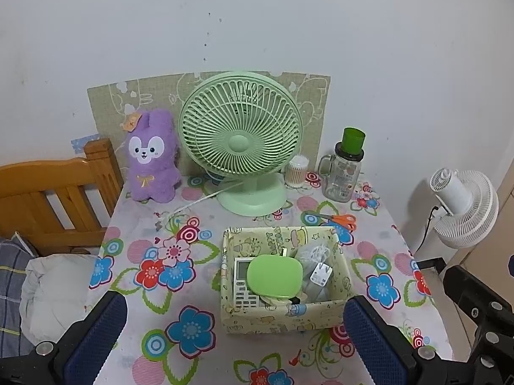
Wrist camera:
- Would the green fan go between two walls 50 cm apart?
- Yes
- If you measured from the camera, would the green fan or the yellow patterned box be closer? Answer in a sentence.
- The green fan is in front.
- If I'm looking through this camera, how far away is the purple plush (cm)? Answer in a sentence.
- I'd say 59.1 cm.
